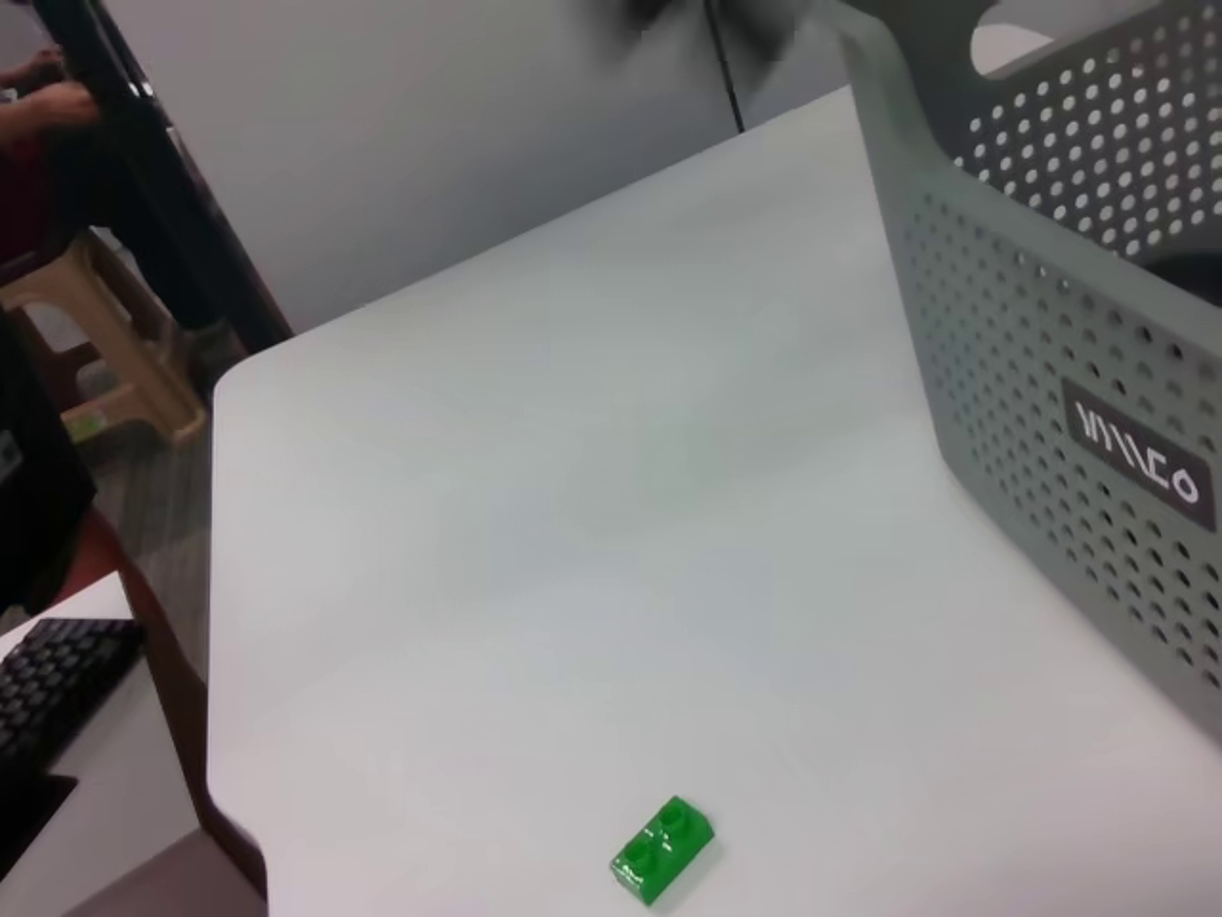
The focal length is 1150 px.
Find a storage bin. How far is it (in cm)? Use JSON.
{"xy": [1070, 365], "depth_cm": 31.2}
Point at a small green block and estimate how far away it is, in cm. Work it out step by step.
Pixel: (659, 845)
Edge pixels: (642, 830), (682, 868)
Size in the image = sqrt((682 - 642)^2 + (868 - 830)^2) = 55 px
Real size: about 1.7 cm
Distance = focal length * real size / size in the image = 1150 * 1.7 / 55 = 35.5 cm
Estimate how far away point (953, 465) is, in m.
0.446
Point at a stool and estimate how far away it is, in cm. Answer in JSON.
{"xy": [115, 342], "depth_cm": 221.7}
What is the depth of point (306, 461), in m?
0.648
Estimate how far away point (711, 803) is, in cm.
38.8
